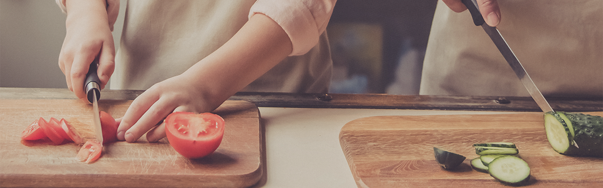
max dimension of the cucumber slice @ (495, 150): 4.9 cm
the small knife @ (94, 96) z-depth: 58.2 cm
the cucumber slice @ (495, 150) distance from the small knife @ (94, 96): 44.9 cm
